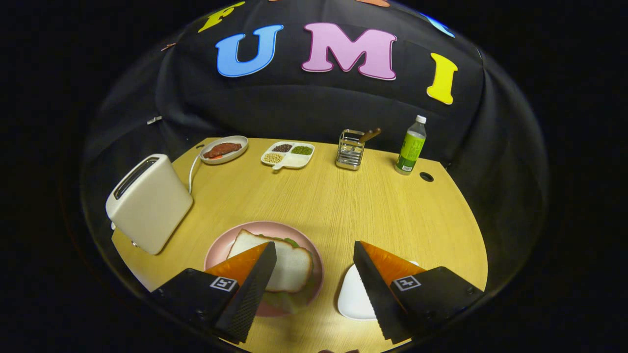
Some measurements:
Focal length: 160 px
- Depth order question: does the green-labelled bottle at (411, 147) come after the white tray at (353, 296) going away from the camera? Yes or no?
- Yes.
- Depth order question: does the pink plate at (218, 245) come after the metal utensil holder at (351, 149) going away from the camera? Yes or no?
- No.
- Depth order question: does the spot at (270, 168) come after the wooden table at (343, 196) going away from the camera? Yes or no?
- Yes.
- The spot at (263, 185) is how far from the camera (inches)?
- 16.0 inches.
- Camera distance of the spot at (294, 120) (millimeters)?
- 625 millimeters.
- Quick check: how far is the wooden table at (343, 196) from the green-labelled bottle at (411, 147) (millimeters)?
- 256 millimeters.
